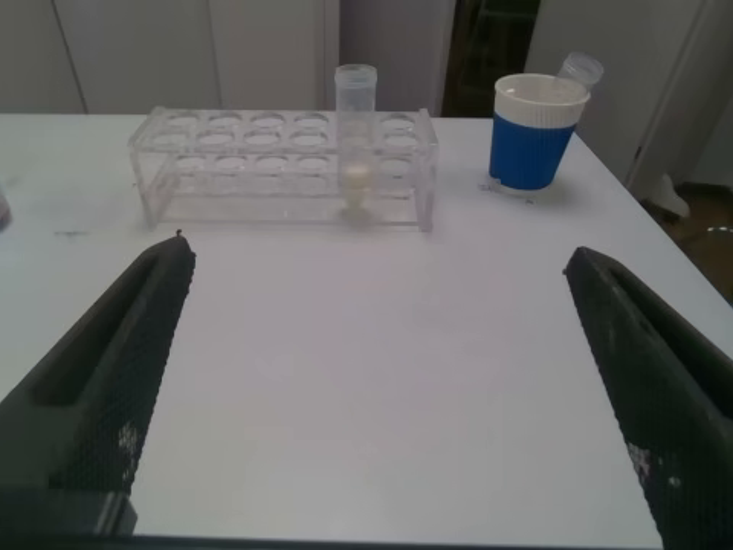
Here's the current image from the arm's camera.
The camera depth at pixel x=58, y=391 is 7.8 centimetres.
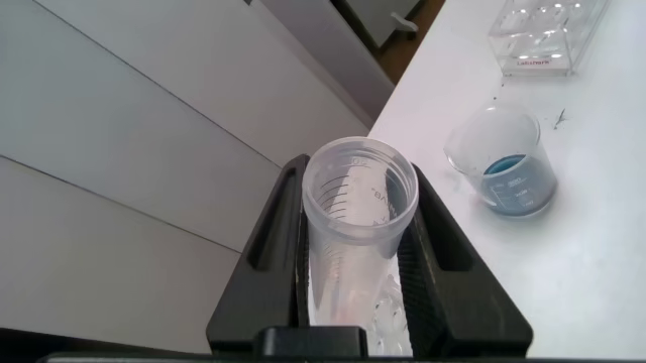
The camera depth at pixel x=213, y=46 is 95.4 centimetres.
